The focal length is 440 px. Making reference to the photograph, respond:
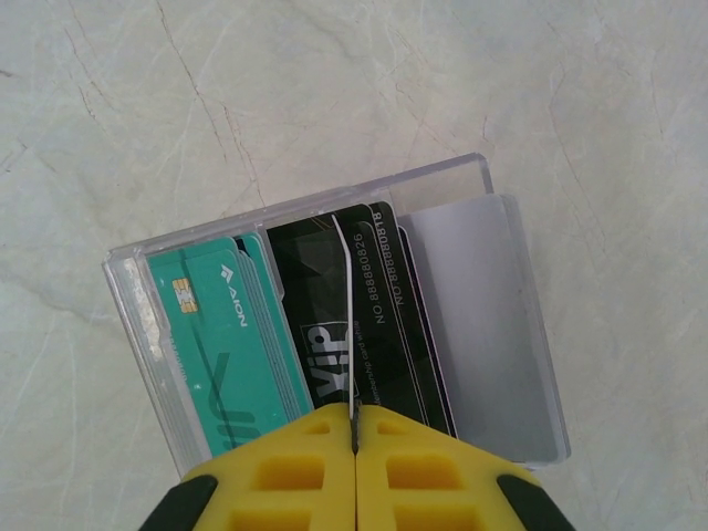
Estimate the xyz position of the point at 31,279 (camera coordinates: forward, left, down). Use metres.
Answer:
(0.147, 0.108, 0.004)

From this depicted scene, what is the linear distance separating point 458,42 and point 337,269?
5.36 inches

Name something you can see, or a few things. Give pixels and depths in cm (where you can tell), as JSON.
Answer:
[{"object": "clear tray", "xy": [443, 172]}, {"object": "grey card", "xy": [487, 332], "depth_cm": 12.2}]

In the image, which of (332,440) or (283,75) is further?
(283,75)

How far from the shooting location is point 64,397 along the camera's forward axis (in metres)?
0.15

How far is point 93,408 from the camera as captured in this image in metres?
0.15

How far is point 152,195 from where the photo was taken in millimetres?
157

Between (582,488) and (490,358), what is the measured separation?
0.530 feet

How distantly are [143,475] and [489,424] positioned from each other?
0.13 m

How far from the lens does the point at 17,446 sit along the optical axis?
149 mm

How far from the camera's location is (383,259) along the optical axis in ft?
0.36

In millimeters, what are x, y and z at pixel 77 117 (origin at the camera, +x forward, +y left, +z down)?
(148, 93, -51)

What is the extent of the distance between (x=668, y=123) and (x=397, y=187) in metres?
0.16

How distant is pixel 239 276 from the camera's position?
114mm

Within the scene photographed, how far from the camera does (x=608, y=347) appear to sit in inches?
8.94

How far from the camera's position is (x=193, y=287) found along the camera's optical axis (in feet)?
0.39

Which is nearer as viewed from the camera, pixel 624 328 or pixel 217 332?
pixel 217 332

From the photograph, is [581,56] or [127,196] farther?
[581,56]
